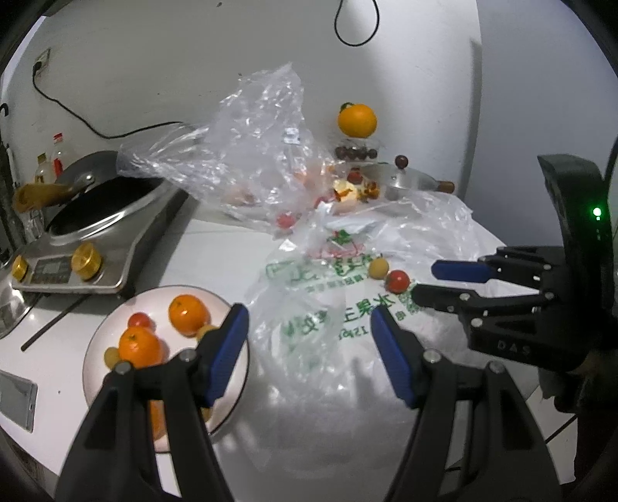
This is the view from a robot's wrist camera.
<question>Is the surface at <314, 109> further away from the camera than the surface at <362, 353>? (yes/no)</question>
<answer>yes</answer>
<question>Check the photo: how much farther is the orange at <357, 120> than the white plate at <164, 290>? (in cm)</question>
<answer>27.1</answer>
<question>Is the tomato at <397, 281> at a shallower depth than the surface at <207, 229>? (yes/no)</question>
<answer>yes</answer>
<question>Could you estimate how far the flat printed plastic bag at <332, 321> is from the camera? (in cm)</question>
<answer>23.5</answer>
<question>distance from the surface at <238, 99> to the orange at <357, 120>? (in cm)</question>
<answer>32.3</answer>
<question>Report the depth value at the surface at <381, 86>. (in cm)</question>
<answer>55.9</answer>
